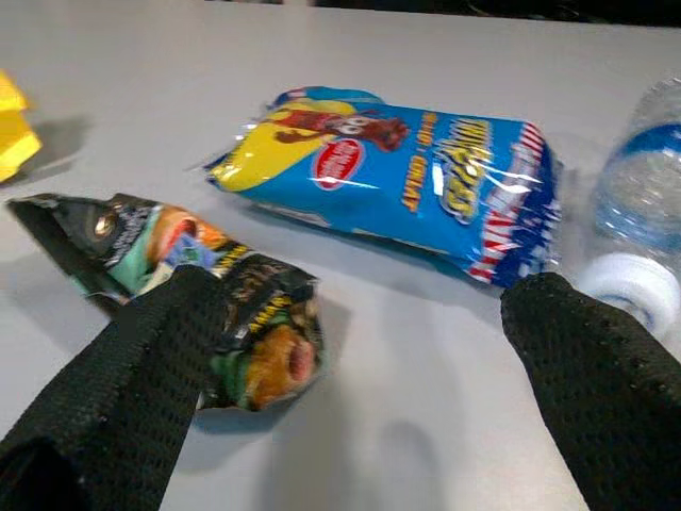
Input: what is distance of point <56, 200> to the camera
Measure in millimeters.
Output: Approximately 162 millimeters.
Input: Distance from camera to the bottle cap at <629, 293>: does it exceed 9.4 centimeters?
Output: Yes.
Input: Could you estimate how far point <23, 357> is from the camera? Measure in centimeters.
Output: Approximately 14.1 centimeters.
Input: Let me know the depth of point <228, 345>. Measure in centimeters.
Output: Approximately 11.7 centimeters.
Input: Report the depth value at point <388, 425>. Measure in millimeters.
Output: Approximately 130 millimeters.
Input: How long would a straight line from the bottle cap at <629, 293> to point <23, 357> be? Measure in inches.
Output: Approximately 7.9 inches.
